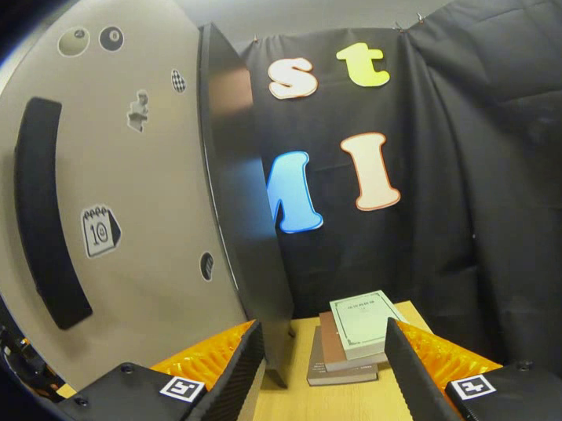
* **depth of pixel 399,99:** 29.9 inches
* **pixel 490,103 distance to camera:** 19.2 inches
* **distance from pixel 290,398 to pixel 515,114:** 39.1 inches
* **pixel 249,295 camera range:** 15.5 inches
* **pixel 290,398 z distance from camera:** 15.3 inches
